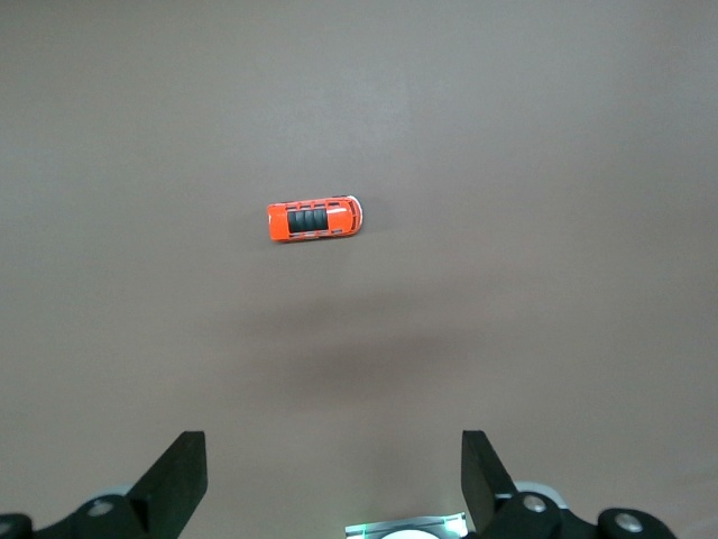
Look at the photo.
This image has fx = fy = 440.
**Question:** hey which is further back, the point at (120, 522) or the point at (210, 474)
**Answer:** the point at (210, 474)

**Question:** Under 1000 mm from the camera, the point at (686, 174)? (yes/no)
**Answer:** yes

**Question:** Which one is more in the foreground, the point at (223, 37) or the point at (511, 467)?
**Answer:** the point at (223, 37)

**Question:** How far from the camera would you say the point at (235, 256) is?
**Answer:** 618 mm

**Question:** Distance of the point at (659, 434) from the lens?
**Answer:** 671 mm

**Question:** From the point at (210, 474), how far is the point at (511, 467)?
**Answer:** 475 mm

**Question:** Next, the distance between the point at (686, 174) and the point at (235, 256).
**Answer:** 639 mm

